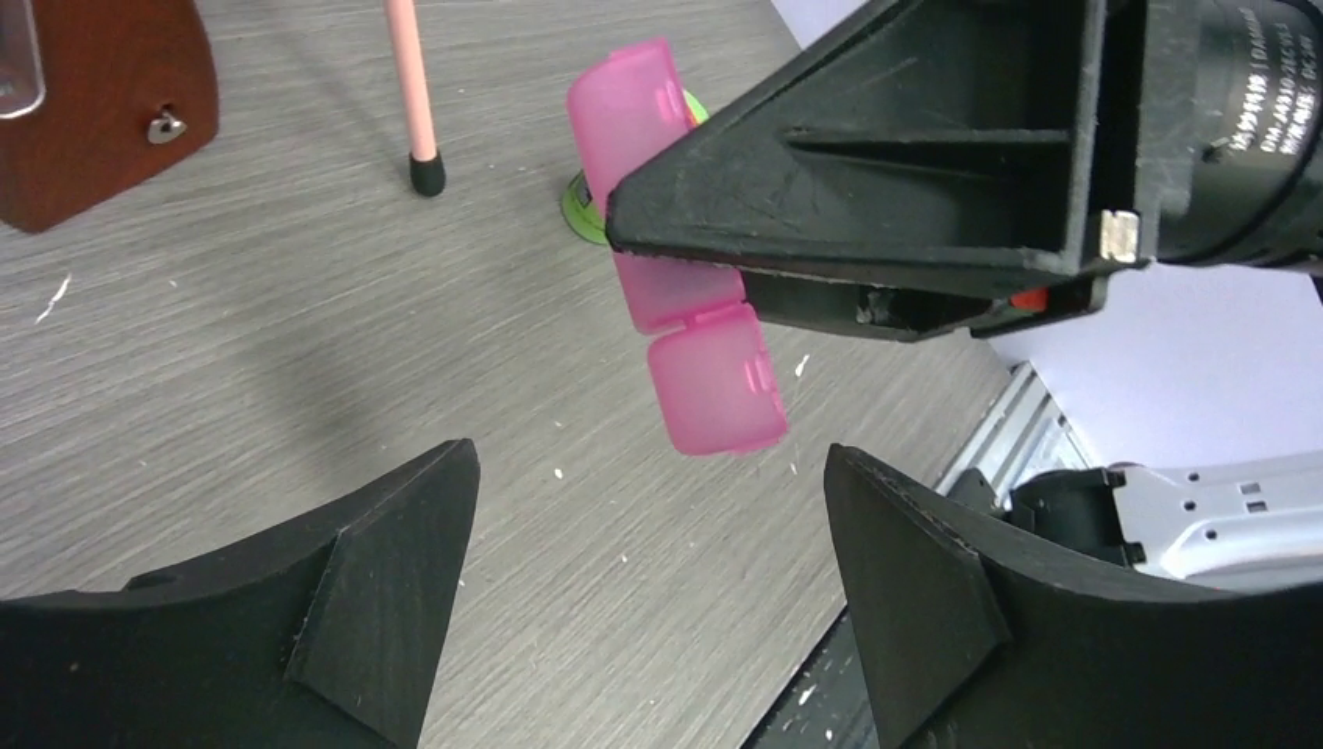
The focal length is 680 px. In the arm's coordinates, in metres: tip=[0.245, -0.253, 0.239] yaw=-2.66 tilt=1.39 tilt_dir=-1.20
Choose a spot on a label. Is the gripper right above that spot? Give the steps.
Label: at (1275, 92)
Where the gripper would land: (647, 459)
Offset right in the image ≈ 0.076 m
Offset up in the image ≈ 0.055 m
Image right, in the arm's axes = (cos(yaw), sin(yaw)) = (cos(-2.66), sin(-2.66)) = (-0.886, -0.463)
Image up, in the arm's axes = (-sin(yaw), cos(yaw)) = (0.463, -0.886)
Move = offset right · image right + offset up · image up = 0.076 · (-0.886, -0.463) + 0.055 · (0.463, -0.886) = (-0.042, -0.084) m
Goal = tip + move = (0.245, -0.253) + (-0.042, -0.084) = (0.203, -0.337) m
Distance to move = √((-0.042)² + (-0.084)²) = 0.094 m
Lined up (within 0.02 m)? 0.094 ≥ 0.02, so no
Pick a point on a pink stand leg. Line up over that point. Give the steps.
Pink stand leg: at (425, 155)
Where the gripper would land: (647, 459)
Offset right in the image ≈ -0.038 m
Offset up in the image ≈ 0.232 m
Image right, in the arm's axes = (cos(yaw), sin(yaw)) = (cos(-2.66), sin(-2.66)) = (-0.886, -0.463)
Image up, in the arm's axes = (-sin(yaw), cos(yaw)) = (0.463, -0.886)
Move = offset right · image right + offset up · image up = -0.038 · (-0.886, -0.463) + 0.232 · (0.463, -0.886) = (0.141, -0.188) m
Goal = tip + move = (0.245, -0.253) + (0.141, -0.188) = (0.386, -0.441) m
Distance to move = √(0.141² + (-0.188)²) = 0.235 m
Lined up already (within 0.02 m)? 0.235 ≥ 0.02, so no
